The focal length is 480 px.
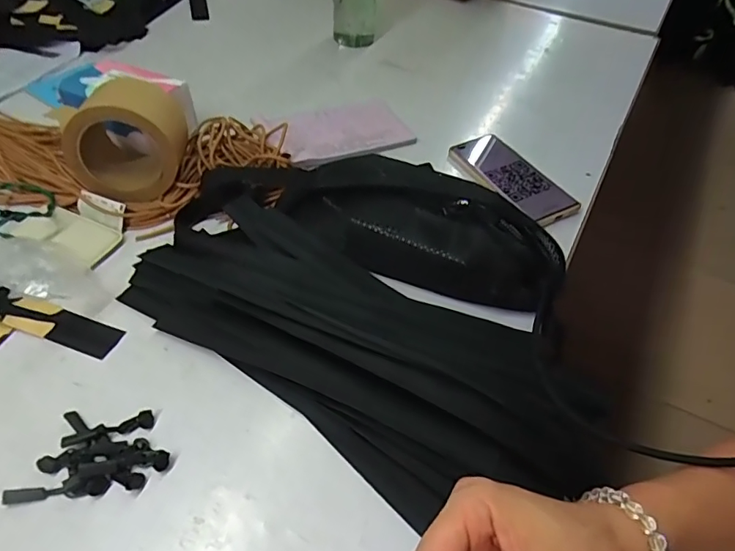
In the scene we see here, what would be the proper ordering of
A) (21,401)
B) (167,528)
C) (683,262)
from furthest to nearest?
(683,262) → (21,401) → (167,528)

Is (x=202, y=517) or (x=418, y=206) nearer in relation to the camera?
(x=202, y=517)

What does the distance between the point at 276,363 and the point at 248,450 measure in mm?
69

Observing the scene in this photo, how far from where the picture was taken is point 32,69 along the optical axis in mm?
683

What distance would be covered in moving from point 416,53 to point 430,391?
685 millimetres

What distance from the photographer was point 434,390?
0.377 m

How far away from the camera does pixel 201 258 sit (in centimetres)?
45.8

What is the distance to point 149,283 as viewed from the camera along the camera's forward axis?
43.9 cm

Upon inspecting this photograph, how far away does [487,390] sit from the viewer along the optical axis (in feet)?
1.266

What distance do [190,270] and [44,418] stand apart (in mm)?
162

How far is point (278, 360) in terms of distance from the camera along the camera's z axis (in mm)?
389

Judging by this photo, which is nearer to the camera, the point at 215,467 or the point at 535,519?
the point at 535,519

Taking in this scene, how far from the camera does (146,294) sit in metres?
0.435

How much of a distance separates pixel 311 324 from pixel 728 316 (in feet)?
6.429

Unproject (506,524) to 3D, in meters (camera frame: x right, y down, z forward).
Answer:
(0.068, 0.122, 0.235)

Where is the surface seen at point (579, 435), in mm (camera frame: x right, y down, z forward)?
(164, 124, 371)

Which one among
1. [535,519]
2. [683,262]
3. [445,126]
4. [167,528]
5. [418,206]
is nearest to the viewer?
[535,519]

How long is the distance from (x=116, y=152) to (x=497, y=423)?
0.488m

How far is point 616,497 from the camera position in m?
0.263

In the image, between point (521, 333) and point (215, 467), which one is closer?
point (215, 467)

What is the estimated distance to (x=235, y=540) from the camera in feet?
1.033

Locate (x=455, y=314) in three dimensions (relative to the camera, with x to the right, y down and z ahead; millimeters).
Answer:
(81, 36, 444)

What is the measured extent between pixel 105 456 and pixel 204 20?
787 mm
